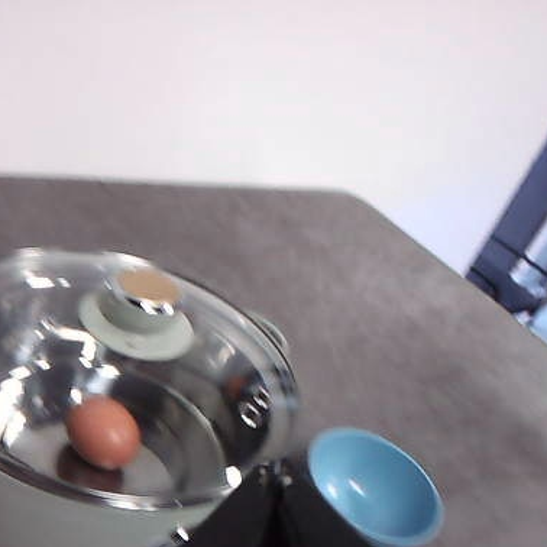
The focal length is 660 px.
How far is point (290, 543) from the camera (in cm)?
10.0
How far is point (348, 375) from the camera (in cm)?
75.1
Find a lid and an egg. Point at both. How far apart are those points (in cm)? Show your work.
Lid: at (42, 332), depth: about 46.2 cm
Egg: at (104, 433), depth: about 47.1 cm
Gap in the image plane: about 8.3 cm
Depth gap = 47.1 - 46.2 = 0.9 cm
Straight-line distance = sqrt(gap in the image plane^2 + depth gap^2) = sqrt(8.3^2 + 0.9^2) = 8.3 cm
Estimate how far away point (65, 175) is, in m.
0.900
